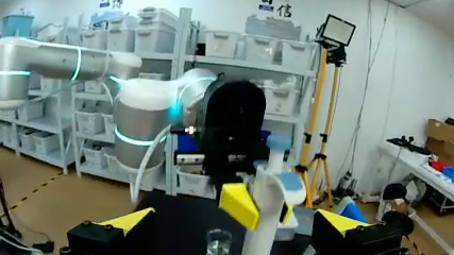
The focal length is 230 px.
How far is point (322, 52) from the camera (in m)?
1.632
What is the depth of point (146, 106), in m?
0.339
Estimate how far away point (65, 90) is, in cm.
234.4
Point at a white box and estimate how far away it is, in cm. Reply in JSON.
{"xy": [221, 44], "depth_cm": 174.7}
